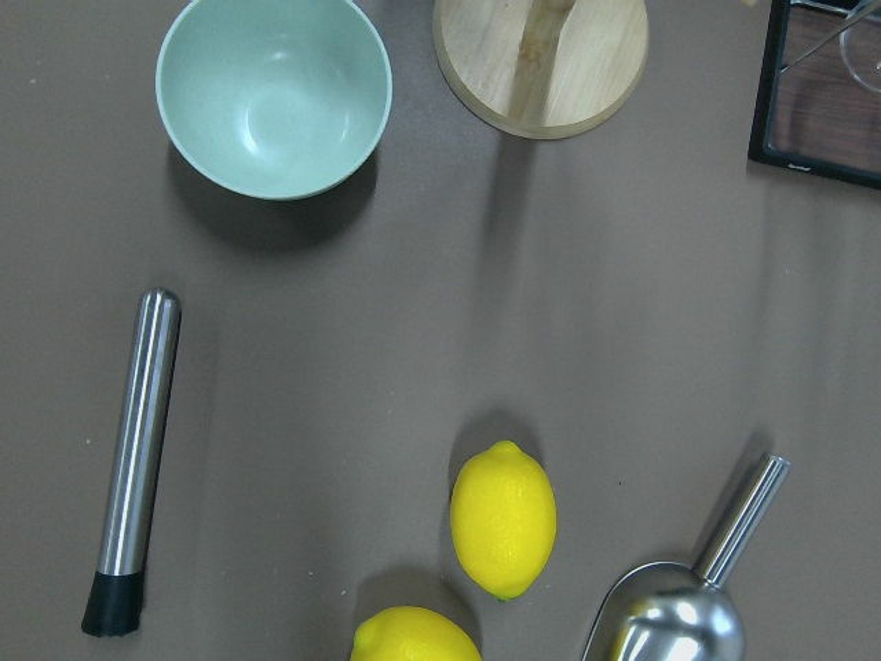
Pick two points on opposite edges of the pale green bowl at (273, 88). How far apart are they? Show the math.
Physical size ≈ 13.2 cm
Edges: (157, 99), (390, 99)
Apparent size = 390 - 157 = 233 px
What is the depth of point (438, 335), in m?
0.424
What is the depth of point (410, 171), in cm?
42.9
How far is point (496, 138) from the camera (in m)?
0.436
